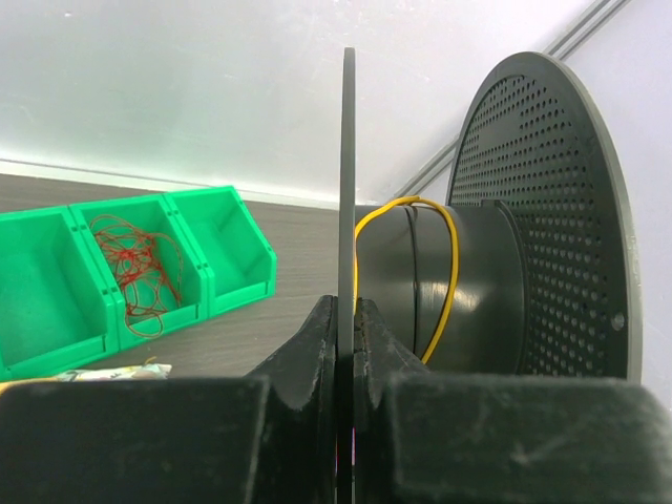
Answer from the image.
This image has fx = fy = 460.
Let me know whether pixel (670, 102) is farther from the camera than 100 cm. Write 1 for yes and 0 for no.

0

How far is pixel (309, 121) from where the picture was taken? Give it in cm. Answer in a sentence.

Pixel (309, 121) appears at a camera distance of 76.9 cm.

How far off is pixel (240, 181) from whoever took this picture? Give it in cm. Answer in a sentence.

The camera is separated from pixel (240, 181) by 84.5 cm.

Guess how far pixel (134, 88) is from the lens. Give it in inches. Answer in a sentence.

The depth of pixel (134, 88) is 24.1 in.

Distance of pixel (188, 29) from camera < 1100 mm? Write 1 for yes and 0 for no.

1

